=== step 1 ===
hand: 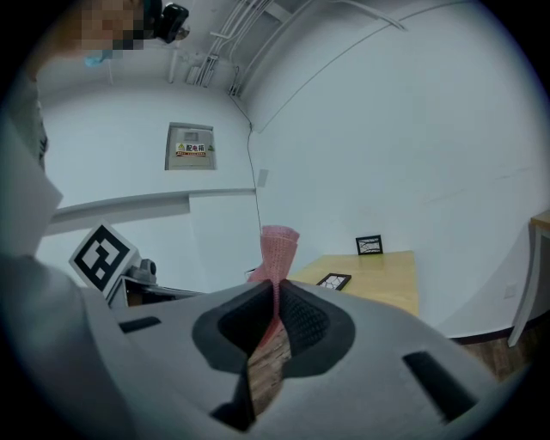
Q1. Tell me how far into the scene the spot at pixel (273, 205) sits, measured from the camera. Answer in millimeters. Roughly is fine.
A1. 1320 millimeters

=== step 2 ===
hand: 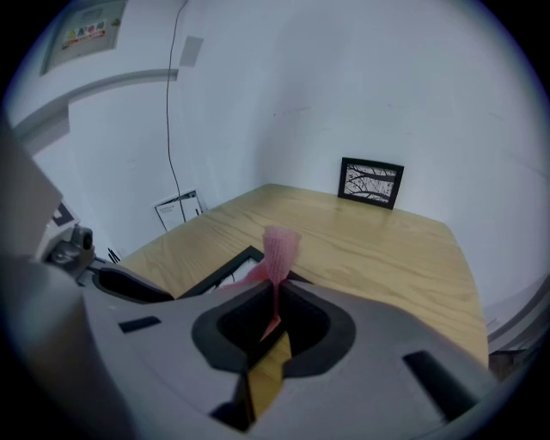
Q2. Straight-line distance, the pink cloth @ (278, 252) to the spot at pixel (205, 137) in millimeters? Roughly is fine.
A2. 861 millimeters

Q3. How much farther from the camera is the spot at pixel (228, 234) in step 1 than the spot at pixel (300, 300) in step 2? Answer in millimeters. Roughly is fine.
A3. 1059 millimeters

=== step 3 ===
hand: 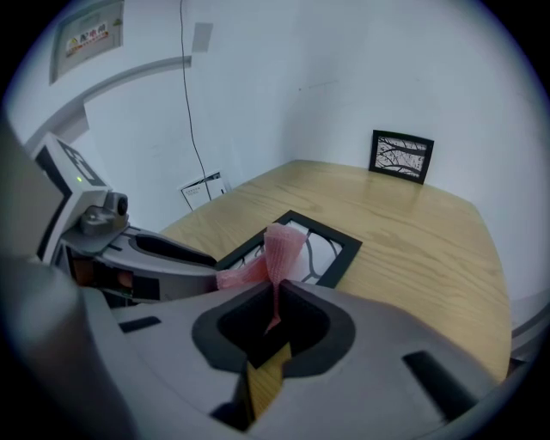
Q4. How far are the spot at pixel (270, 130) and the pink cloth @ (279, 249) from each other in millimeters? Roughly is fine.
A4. 549 millimeters

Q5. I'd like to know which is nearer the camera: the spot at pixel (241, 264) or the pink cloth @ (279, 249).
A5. the pink cloth @ (279, 249)

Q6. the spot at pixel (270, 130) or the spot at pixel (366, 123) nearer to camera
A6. the spot at pixel (366, 123)

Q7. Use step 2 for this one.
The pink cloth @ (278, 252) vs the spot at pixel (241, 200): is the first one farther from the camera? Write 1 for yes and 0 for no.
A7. 0

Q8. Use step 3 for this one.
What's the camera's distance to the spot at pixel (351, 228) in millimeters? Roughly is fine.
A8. 165 millimeters

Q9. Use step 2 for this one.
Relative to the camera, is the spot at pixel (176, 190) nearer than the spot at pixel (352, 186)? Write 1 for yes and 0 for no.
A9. 0

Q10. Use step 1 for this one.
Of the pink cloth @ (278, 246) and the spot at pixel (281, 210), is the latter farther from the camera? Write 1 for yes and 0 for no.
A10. 1

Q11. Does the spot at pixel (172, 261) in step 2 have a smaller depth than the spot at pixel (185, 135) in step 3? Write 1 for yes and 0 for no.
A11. 1

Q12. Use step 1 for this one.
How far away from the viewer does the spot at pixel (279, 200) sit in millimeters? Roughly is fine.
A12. 1243 millimeters

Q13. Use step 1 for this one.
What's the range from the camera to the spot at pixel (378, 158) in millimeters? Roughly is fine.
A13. 567 millimeters

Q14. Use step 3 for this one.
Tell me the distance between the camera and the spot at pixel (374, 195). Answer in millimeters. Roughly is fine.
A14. 211 millimeters

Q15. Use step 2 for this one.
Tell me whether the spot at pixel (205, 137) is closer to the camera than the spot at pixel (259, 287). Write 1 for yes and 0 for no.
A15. 0

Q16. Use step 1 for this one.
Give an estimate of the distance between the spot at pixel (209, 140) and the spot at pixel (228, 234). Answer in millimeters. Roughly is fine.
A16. 1009 millimeters

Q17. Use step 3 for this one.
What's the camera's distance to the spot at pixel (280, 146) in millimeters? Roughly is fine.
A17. 501 millimeters

